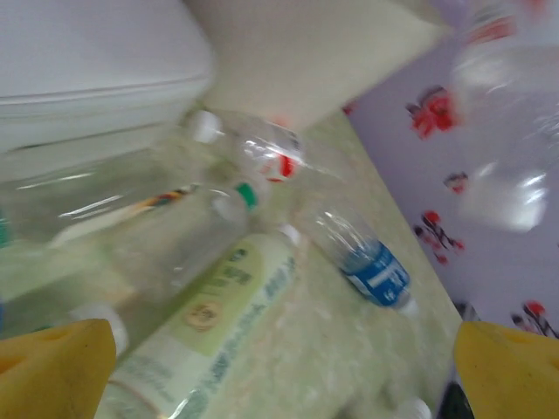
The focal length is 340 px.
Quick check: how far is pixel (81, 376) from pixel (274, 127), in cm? approximately 33.4 cm
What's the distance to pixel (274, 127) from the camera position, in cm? approximately 38.5 cm
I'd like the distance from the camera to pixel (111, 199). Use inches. approximately 11.4 in
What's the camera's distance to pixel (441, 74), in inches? approximately 24.0 in
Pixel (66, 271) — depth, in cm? approximately 24.9 cm
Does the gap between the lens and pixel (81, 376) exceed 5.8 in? no
